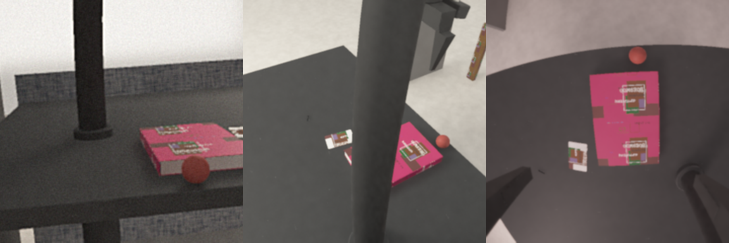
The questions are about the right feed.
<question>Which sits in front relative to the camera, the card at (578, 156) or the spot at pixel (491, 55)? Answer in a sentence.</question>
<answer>Between the card at (578, 156) and the spot at pixel (491, 55), the one closer to the camera is the card at (578, 156).</answer>
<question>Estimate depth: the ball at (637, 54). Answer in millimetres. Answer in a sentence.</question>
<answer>The ball at (637, 54) lies at roughly 333 mm from the camera.</answer>
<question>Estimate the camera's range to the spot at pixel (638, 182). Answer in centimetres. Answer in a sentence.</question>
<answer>The spot at pixel (638, 182) has a depth from the camera of 44.8 cm.</answer>
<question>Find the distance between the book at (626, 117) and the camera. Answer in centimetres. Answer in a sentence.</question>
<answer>The distance between the lens and the book at (626, 117) is 38.5 cm.</answer>
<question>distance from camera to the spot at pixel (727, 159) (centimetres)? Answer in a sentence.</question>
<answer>The spot at pixel (727, 159) has a depth from the camera of 39.6 cm.</answer>
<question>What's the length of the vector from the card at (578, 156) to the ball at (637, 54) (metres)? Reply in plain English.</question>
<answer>Straight-line distance, the card at (578, 156) to the ball at (637, 54): 0.308 m.</answer>
